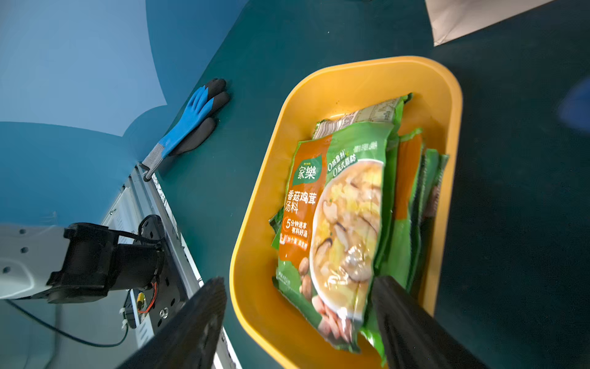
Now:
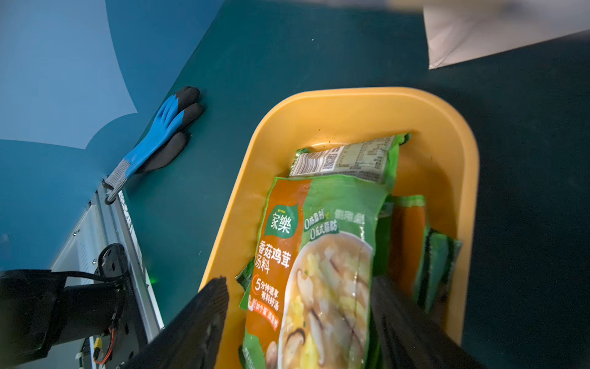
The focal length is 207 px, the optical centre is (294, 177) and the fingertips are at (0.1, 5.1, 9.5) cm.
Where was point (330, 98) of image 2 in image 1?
[347, 70]
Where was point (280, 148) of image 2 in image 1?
[304, 119]
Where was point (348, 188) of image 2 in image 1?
[364, 129]
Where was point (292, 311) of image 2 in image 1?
[319, 231]
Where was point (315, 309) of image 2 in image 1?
[339, 221]
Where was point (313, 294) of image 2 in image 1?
[337, 212]
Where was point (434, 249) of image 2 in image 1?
[428, 158]
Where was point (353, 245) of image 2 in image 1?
[369, 166]
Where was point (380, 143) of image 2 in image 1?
[388, 102]
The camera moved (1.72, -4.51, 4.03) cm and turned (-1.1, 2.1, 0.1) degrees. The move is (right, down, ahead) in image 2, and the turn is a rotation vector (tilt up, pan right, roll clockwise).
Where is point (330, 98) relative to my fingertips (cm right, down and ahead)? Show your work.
Same point in image 1: (347, 70)
Lens distortion: small, but non-square pixels can throw off triangulation
Depth ≈ 18.0 cm
Right of the camera ≈ 3.1 cm
Down from the camera ≈ -6.3 cm
From the fingertips = (right, down, depth) − fingertips = (3.1, -6.3, 18.0) − (0.1, 5.1, 9.5) = (3.0, -11.4, 8.5) cm
Between the fingers? no
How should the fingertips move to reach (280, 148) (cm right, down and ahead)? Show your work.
Same point in image 1: (304, 119)
Lens distortion: small
With the camera's turn undone = (304, 119) rotated by (1.1, -2.1, -0.1) degrees = (296, 115)
Disparity in y = 115 − 148 = -33 px
Pixels from centre = 115 − 177 = -62 px
Depth = (focal length × move down − pixels from centre × move ahead) / disparity = (207 × (-4.51) − (-62) × 4.03) / (-33) = (-933.57 − (-249.86)) / (-33) = -683.71 / (-33) = 20.7 cm
Right of the camera ≈ -1.4 cm
Down from the camera ≈ -2.7 cm
From the fingertips = (right, down, depth) − fingertips = (-1.4, -2.7, 20.7) − (0.1, 5.1, 9.5) = (-1.5, -7.8, 11.2) cm
Between the fingers? no
